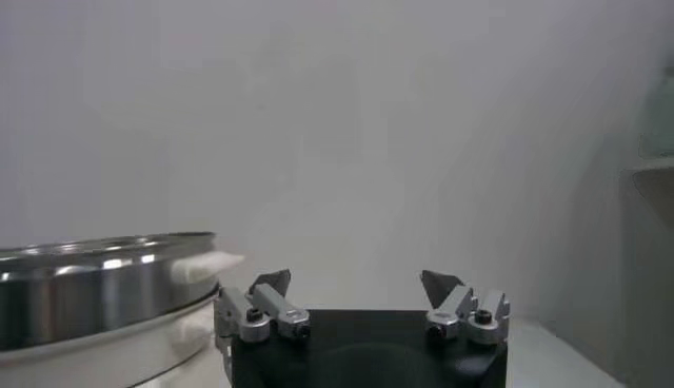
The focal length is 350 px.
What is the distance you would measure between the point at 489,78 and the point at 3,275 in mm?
733

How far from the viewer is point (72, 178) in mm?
764

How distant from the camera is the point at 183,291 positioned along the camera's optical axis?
364 mm

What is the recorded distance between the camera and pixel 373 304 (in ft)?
2.33

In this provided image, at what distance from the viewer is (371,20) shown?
69.9cm

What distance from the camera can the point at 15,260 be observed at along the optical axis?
28.2 centimetres

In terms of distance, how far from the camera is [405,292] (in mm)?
695

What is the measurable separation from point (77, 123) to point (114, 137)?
0.09 metres

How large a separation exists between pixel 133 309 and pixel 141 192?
1.675 ft

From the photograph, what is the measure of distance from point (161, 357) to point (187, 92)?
582 millimetres

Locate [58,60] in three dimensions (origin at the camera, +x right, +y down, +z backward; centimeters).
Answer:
(-62.8, -30.5, -77.0)

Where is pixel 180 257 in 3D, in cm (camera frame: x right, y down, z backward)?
(-16.7, 6.2, -36.3)

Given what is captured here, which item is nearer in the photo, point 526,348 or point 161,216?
point 526,348

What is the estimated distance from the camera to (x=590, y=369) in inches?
17.79

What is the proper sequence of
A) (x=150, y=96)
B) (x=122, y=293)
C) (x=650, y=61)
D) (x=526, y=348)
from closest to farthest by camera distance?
(x=122, y=293) → (x=526, y=348) → (x=650, y=61) → (x=150, y=96)

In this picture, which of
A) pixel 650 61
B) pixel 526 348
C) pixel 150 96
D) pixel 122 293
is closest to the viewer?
pixel 122 293

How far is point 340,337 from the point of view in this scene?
5.72 inches

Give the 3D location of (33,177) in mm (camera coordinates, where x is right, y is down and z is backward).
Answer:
(-684, -45, -770)

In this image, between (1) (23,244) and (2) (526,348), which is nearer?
(2) (526,348)

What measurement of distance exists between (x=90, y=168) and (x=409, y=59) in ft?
2.36

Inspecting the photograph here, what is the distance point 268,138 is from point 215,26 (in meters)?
0.28

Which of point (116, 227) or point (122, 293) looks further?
point (116, 227)

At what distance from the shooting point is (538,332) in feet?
1.92
